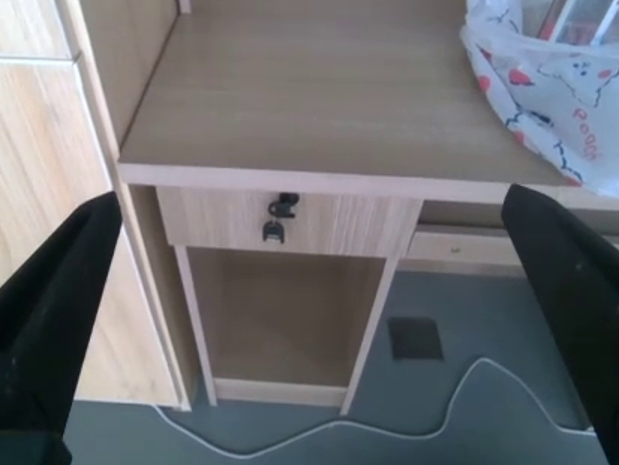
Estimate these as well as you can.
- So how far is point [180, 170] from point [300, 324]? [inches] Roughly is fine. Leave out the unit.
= 23
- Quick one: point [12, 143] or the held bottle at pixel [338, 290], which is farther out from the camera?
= Not in this picture.
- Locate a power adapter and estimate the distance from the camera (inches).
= Not in frame.
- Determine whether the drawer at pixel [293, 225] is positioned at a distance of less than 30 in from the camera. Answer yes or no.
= Yes.
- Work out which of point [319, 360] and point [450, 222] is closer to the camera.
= point [450, 222]
